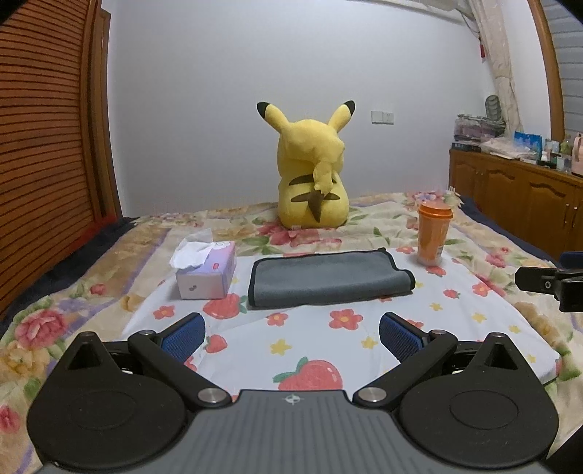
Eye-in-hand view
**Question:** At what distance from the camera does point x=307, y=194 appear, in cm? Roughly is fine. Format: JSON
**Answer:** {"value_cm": 82}

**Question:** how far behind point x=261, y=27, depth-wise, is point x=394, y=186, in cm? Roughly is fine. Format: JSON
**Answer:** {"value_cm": 53}

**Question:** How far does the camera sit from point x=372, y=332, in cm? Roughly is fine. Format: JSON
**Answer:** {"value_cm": 38}

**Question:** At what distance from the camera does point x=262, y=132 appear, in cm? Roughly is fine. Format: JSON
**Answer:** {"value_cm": 168}

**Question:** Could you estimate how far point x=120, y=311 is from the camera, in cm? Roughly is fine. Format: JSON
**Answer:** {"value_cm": 45}

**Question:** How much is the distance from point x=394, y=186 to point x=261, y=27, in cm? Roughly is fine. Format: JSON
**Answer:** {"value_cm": 152}

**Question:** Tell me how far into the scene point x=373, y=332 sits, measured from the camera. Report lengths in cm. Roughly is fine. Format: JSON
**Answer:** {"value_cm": 38}

